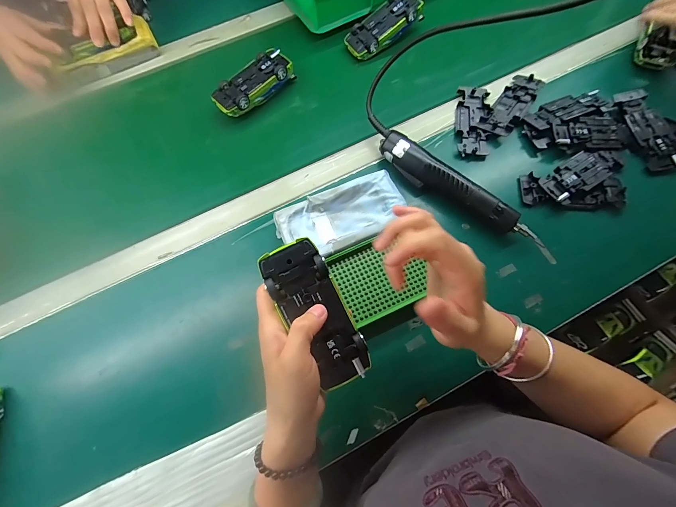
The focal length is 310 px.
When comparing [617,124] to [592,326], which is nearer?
[617,124]

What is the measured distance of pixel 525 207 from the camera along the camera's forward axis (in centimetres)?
40.9

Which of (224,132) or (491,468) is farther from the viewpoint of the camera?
(224,132)

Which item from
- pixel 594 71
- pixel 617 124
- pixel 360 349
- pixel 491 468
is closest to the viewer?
pixel 491 468

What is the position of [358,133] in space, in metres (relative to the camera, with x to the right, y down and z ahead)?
(0.031, -0.175, 0.447)

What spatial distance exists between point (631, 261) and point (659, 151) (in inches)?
6.31

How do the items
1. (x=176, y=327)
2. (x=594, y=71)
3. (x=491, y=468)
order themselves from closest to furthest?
(x=491, y=468)
(x=176, y=327)
(x=594, y=71)

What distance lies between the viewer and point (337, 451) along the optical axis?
322 mm

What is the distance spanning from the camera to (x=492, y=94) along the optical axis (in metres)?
0.47

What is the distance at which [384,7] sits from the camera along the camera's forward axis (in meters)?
0.50

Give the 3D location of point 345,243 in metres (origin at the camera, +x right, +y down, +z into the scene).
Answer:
(0.009, -0.012, 0.372)

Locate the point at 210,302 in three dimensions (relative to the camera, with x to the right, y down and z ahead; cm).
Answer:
(-15.8, 6.1, 38.0)

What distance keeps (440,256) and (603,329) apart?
48.1cm

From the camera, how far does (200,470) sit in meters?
0.32

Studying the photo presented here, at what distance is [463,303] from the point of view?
0.22 m

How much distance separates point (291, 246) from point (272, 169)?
26.7cm

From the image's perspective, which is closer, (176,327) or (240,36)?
(176,327)

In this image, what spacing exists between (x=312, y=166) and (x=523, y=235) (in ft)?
0.96

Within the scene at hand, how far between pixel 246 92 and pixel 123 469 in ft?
1.62

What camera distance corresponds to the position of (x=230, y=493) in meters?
0.31

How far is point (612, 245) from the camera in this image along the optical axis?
0.40 metres

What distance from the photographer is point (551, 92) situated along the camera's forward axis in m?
0.46

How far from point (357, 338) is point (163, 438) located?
0.25m
